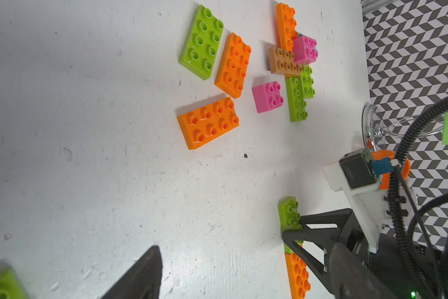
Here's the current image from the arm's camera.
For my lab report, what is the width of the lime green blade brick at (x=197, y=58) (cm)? 3.6 cm.
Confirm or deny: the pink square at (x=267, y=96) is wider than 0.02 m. Yes.
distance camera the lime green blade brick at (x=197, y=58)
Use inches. 8.1 in.
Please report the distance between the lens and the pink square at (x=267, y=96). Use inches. 10.5 in.
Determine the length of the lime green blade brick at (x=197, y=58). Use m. 0.063 m.
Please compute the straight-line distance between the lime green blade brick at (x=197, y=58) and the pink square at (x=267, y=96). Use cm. 10.2 cm.
